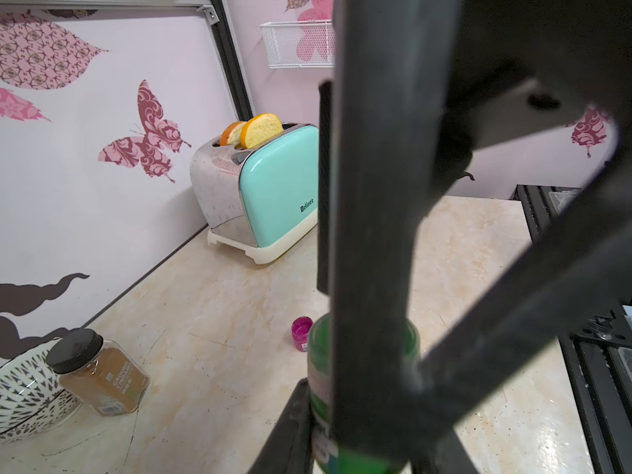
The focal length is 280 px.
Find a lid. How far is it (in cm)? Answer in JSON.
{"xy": [75, 350], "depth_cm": 29.1}
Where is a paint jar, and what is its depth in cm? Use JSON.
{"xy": [94, 367], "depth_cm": 29.7}
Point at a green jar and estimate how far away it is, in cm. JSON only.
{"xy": [358, 470], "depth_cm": 7.3}
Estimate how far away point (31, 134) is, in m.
0.412
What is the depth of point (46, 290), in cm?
44.3
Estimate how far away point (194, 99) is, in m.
0.658
